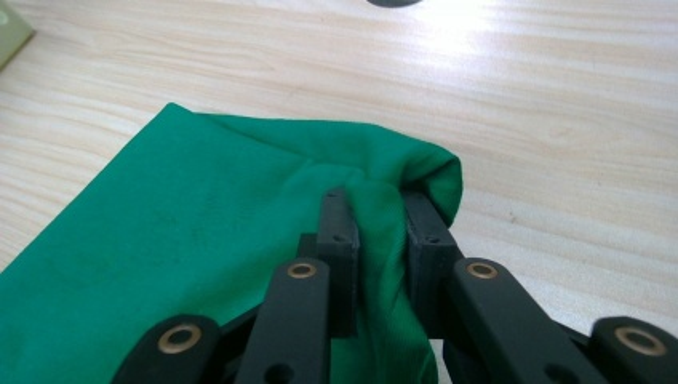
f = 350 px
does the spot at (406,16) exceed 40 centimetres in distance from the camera no
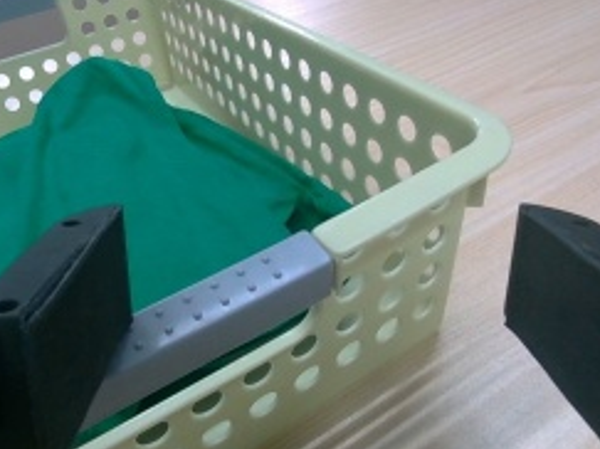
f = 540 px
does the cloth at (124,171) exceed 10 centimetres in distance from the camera yes
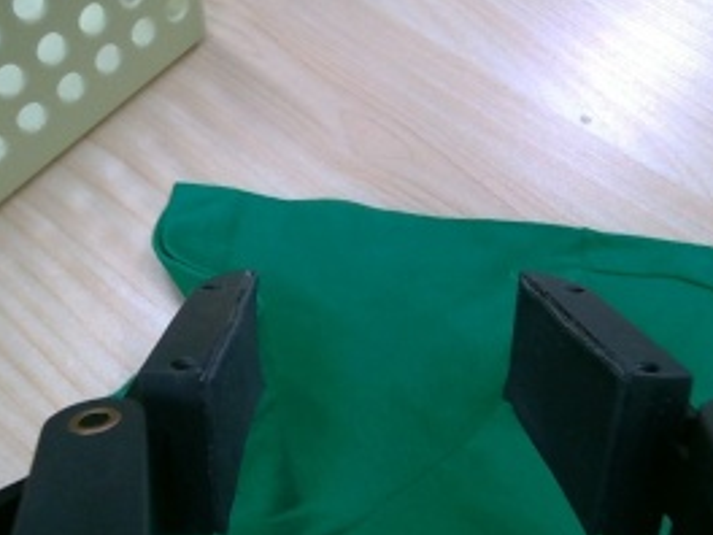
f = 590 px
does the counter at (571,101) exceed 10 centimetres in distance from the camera yes
